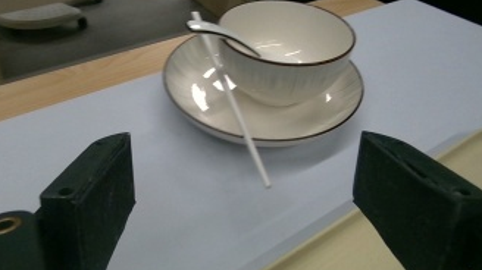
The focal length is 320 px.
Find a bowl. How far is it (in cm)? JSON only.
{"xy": [301, 37], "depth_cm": 30.2}
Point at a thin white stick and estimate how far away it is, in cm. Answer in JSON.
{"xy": [232, 100], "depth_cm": 24.9}
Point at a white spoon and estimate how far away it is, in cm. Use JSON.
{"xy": [200, 27], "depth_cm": 23.2}
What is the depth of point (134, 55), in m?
0.406
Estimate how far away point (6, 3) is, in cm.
109.3
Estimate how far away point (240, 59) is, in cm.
23.8
